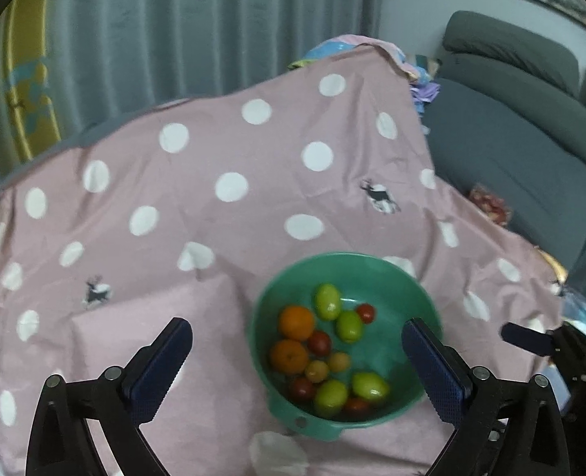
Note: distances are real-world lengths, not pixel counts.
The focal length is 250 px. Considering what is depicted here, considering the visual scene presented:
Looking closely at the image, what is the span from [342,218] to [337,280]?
18.9cm

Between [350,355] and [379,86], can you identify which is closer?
[350,355]

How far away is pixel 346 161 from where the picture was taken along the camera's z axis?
53.6 centimetres

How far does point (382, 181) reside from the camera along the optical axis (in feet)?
1.763

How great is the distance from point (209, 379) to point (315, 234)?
29.2cm

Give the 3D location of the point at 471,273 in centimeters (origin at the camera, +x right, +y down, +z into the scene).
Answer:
(33.9, 6.5, 38.8)

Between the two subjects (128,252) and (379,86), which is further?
(379,86)

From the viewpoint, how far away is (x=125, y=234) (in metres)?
0.435

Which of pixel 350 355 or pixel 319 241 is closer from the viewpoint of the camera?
pixel 350 355

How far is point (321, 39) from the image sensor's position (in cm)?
89.9

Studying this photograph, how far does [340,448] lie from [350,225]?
0.374m

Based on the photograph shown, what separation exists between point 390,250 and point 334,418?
301mm

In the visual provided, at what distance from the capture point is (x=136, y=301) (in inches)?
11.83

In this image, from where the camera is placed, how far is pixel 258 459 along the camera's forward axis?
182 millimetres

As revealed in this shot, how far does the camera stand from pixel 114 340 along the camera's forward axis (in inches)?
10.66

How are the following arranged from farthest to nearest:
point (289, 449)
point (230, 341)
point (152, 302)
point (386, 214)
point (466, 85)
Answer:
point (466, 85), point (386, 214), point (152, 302), point (230, 341), point (289, 449)

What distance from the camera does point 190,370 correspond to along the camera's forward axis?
0.262 metres

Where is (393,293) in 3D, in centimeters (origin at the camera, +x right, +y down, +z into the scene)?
(12.8, 7.1, 30.0)

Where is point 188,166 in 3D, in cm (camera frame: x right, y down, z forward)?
(-22.7, -15.7, 50.0)

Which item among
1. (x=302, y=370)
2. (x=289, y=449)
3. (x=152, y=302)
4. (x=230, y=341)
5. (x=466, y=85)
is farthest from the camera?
(x=466, y=85)

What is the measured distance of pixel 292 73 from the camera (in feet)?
1.783

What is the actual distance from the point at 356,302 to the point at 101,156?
1.903 feet

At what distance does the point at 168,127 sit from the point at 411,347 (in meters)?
0.588
